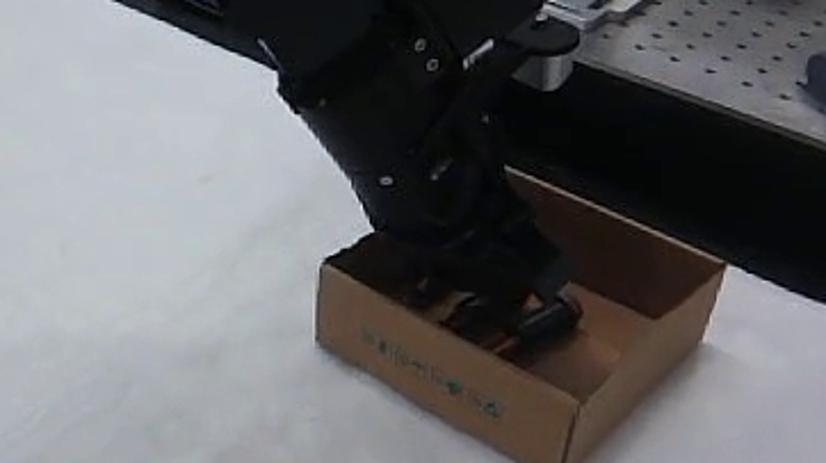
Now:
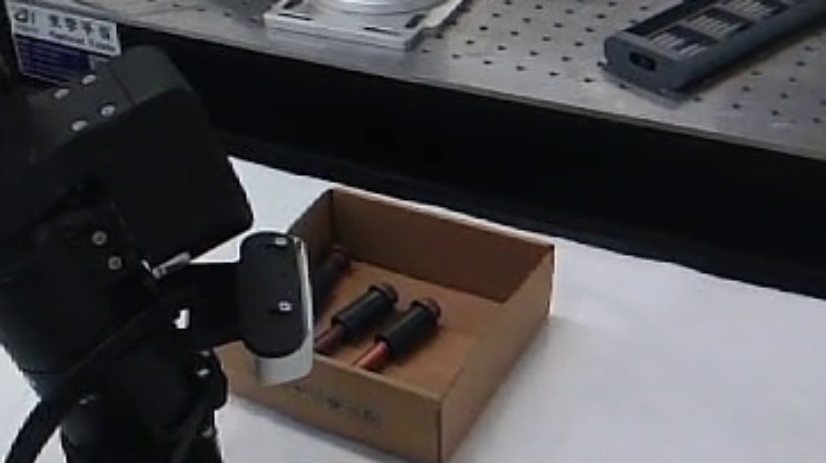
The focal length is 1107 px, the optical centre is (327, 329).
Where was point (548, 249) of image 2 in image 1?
[717, 269]
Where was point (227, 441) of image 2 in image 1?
[326, 406]
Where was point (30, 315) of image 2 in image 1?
moved
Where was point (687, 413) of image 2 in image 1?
out of view
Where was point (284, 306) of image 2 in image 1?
moved
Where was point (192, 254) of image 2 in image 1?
moved
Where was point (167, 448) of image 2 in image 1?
moved
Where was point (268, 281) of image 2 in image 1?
moved
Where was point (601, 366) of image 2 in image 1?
[753, 407]
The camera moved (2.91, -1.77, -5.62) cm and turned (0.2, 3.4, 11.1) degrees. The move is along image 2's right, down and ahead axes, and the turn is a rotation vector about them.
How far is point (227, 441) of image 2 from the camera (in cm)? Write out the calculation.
Same point in image 1: (326, 406)
Lens distortion: small
Corrected for the turn = (326, 406) rotated by (-0.2, -3.4, -11.1) degrees = (276, 415)
Shift in x = 276 − 227 = 49 px
Pixels from centre = 276 − 327 = -51 px
Depth = (focal length × move right − pixels from centre × move ahead) ÷ shift = (1107 × 2.91 − (-51) × (-5.62)) ÷ 49 = (3221.37 − 286.62) ÷ 49 = 2934.75 ÷ 49 = 59.9 cm
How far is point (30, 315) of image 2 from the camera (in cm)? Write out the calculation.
Same point in image 1: it moved, so can't triangulate
Estimated depth ≈ 37.9 cm
